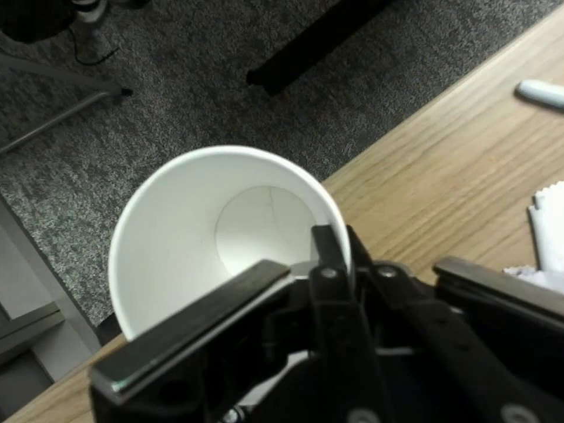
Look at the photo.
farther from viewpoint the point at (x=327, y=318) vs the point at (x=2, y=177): point at (x=2, y=177)
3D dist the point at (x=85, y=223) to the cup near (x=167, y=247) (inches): 41.3
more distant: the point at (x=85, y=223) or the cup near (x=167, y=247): point at (x=85, y=223)
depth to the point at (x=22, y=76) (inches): 44.4
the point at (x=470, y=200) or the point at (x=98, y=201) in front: point at (x=470, y=200)
